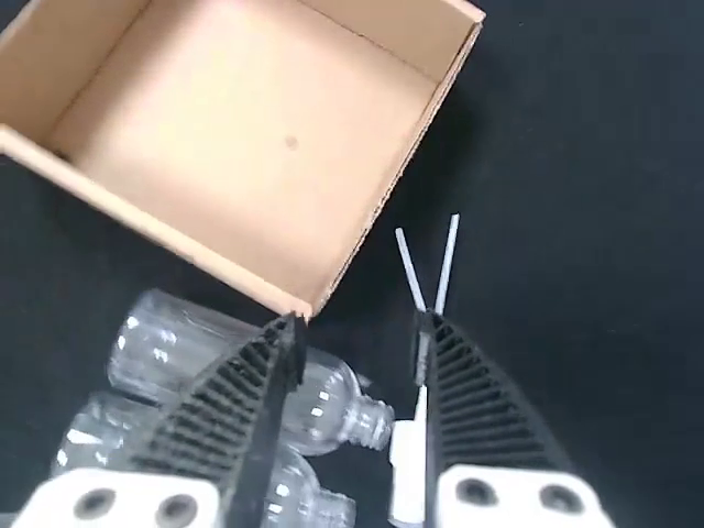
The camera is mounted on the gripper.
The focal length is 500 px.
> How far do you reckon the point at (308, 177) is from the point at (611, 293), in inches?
6.3
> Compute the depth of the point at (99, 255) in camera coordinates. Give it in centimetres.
22.9
